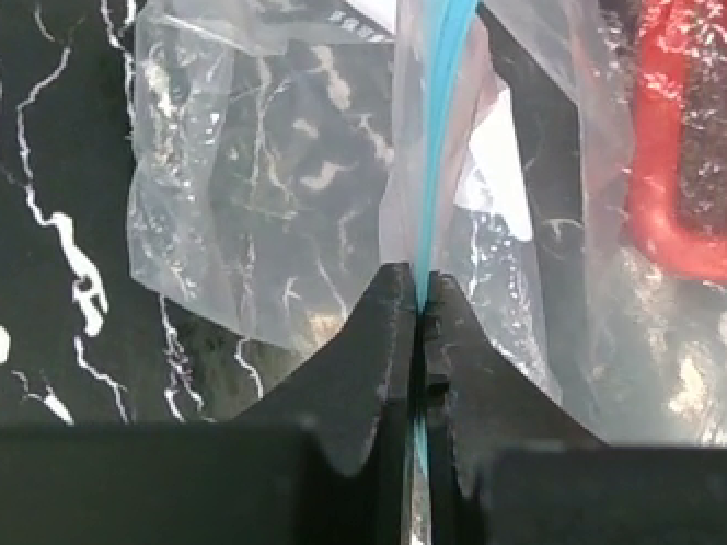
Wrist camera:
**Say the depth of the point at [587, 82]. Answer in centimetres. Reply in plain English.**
The depth is 32.2 cm.

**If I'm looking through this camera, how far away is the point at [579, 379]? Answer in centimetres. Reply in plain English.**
Depth: 33.3 cm.

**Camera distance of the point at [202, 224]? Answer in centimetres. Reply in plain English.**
That's 34.8 cm.

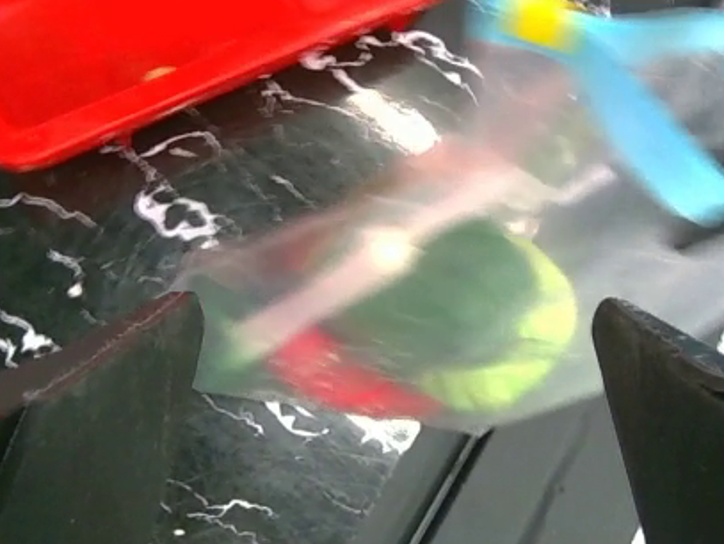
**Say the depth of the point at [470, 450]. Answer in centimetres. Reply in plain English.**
The depth is 41.4 cm.

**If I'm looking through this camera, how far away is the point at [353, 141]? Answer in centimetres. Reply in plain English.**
Depth: 41.3 cm.

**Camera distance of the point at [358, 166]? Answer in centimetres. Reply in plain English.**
That's 41.2 cm.

